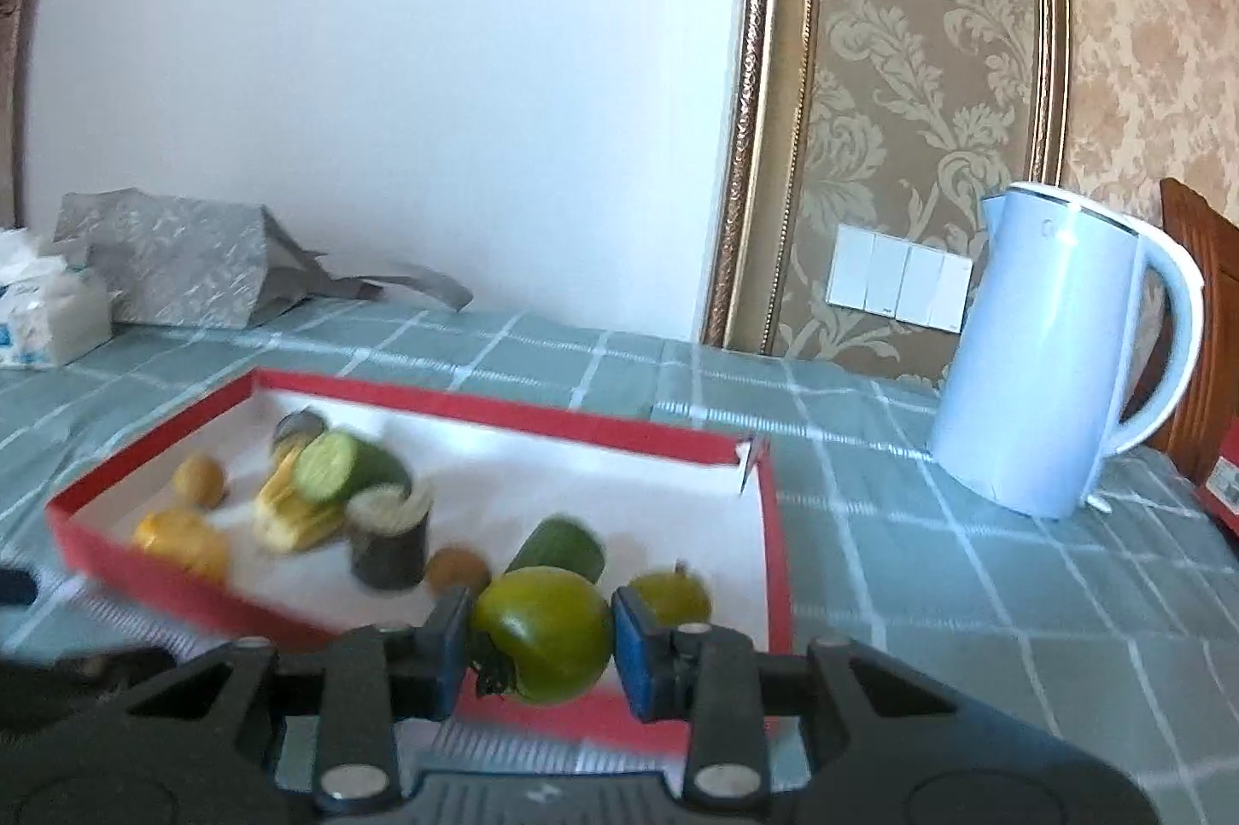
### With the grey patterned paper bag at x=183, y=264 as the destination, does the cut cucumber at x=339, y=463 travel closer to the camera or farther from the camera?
farther

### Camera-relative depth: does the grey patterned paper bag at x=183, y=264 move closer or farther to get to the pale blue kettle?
closer

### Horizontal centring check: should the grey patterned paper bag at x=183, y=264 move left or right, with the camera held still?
right

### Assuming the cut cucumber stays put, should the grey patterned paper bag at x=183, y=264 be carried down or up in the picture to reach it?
down

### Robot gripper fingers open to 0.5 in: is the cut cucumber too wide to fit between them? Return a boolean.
true

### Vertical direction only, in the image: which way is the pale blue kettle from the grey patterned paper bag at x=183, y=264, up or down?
down

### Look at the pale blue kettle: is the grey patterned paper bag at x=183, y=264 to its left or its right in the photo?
left

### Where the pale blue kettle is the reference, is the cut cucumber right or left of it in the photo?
left

